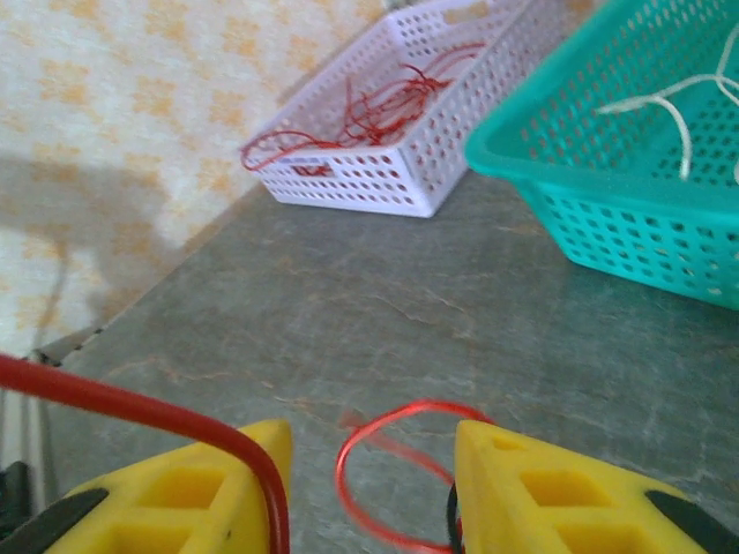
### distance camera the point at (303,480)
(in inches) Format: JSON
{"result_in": 10.8}

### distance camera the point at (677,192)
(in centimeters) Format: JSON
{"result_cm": 16.7}

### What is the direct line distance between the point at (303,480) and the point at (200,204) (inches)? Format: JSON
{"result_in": 19.0}

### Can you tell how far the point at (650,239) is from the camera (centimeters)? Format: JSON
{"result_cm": 21.6}

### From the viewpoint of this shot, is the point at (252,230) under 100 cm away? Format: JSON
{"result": true}

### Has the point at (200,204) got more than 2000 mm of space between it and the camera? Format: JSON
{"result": false}

